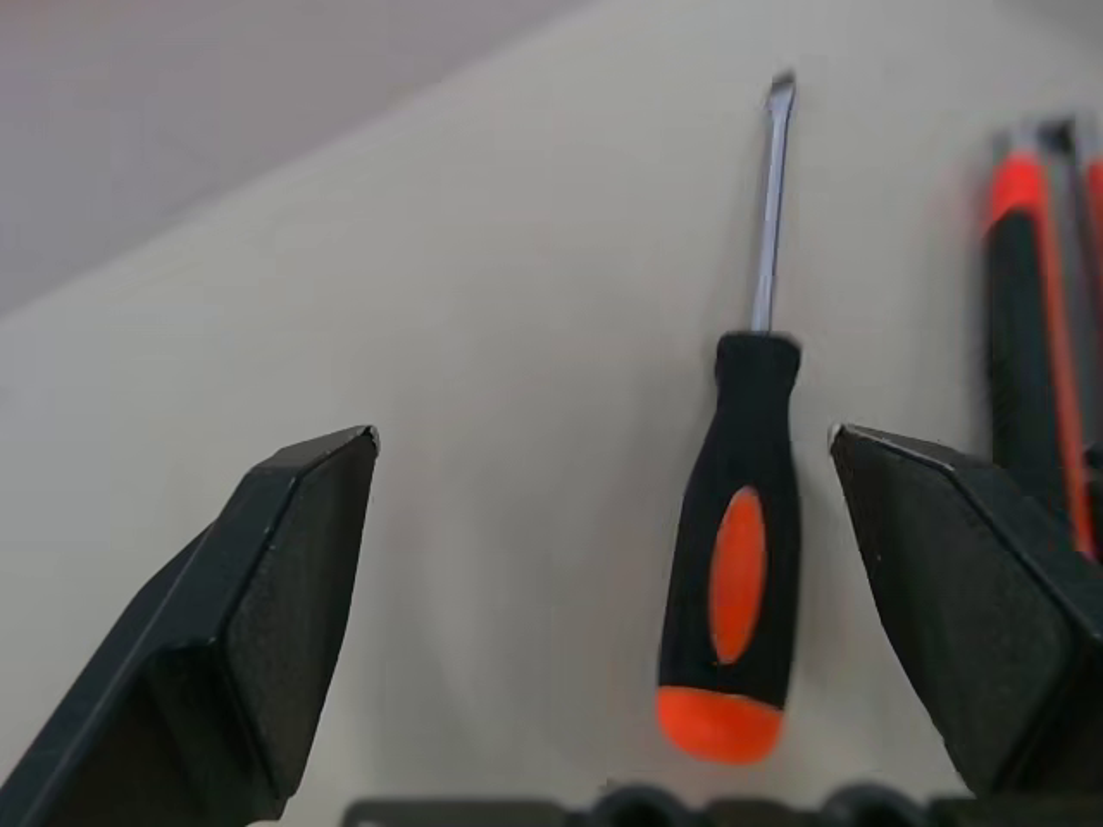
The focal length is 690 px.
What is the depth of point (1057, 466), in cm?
12.6
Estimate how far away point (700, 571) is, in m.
0.12
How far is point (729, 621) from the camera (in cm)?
11.9
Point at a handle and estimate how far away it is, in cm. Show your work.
Pixel: (733, 550)
Endpoints: (714, 761), (761, 336)
Apparent size = sqrt((761 - 714)^2 + (761 - 336)^2) = 428 px
Physical size: about 8.3 cm
Depth = focal length * physical size / apparent size = 690 * 8.3 / 428 = 13.4 cm
